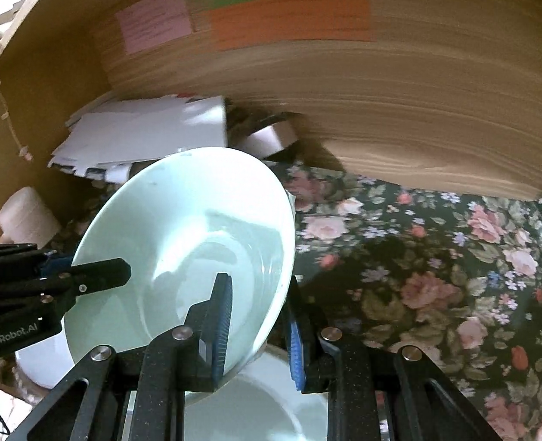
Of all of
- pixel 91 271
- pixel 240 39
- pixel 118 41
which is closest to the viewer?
pixel 91 271

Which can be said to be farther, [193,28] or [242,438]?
[193,28]

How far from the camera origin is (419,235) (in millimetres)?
289

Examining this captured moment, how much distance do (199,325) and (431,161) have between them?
13.88 inches

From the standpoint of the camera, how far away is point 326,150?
0.367m

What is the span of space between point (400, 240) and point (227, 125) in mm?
249

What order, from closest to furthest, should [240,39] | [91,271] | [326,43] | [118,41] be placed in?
1. [91,271]
2. [326,43]
3. [240,39]
4. [118,41]

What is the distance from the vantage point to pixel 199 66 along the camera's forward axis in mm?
335

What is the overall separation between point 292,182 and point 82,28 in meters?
0.478

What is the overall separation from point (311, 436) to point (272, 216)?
0.163 metres

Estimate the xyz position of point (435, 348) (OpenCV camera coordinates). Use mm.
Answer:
(151, 114, 187)

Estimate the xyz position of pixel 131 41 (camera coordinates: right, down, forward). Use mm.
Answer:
(-226, -299, 324)

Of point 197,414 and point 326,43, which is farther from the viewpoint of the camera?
point 326,43

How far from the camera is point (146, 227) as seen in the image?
0.560 ft

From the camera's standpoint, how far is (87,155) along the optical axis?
0.905 feet

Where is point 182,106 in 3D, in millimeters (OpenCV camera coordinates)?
(-114, -150, 315)

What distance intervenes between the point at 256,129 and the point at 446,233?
0.895 ft

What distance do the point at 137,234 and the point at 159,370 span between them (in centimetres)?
12.9

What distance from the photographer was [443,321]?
0.668 feet

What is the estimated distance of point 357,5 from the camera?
21.2 centimetres

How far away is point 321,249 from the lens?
0.957 ft

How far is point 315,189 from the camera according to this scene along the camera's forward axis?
334mm

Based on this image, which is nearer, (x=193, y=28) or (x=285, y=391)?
(x=285, y=391)
